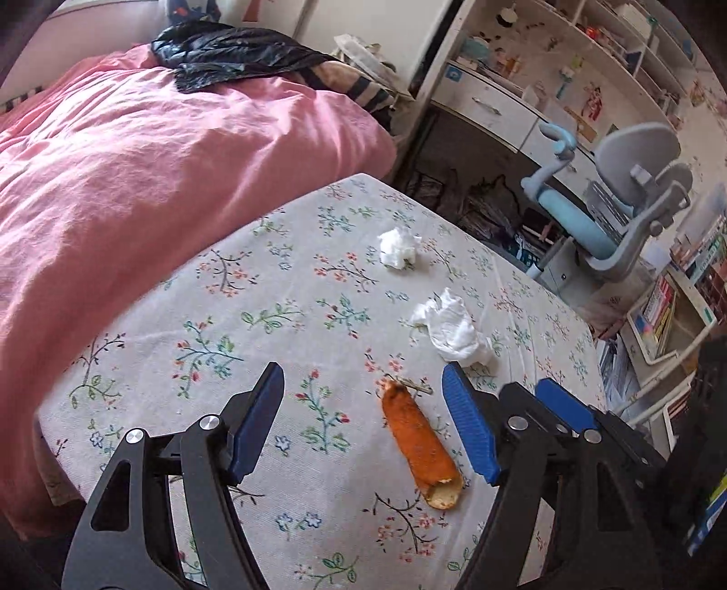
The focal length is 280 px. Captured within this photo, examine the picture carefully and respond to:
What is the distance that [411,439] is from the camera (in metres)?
0.152

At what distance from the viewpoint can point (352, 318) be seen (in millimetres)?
218

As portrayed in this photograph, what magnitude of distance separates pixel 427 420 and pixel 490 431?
0.342ft

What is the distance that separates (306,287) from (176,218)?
5.00 inches

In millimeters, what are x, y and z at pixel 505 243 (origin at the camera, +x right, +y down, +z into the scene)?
(785, -281, 1375)

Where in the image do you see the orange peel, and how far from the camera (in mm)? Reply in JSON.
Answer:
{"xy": [420, 443], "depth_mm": 150}

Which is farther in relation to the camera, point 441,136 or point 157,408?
point 441,136

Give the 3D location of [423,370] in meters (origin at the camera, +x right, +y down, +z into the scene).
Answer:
(0.048, 0.059, 0.209)

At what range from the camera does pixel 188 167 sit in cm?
20.3

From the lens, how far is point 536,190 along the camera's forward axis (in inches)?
26.32

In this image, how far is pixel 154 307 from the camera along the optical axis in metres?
0.152

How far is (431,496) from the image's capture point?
13.4 cm

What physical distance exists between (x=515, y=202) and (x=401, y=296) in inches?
61.11

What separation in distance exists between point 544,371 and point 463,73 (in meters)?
1.099

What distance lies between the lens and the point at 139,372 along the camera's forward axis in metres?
0.122

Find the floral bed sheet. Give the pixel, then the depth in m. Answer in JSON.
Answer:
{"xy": [255, 291], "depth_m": 0.198}

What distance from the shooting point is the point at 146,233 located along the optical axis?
16.4cm

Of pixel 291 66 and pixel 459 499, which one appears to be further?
pixel 291 66

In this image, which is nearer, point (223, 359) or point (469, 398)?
point (469, 398)
